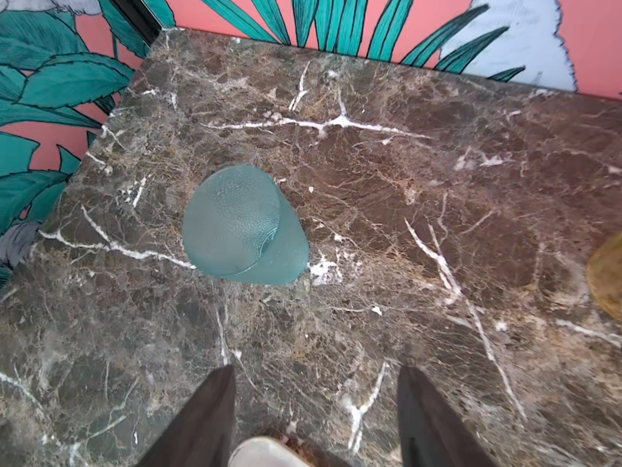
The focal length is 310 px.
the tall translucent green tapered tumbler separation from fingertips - 13.5 cm
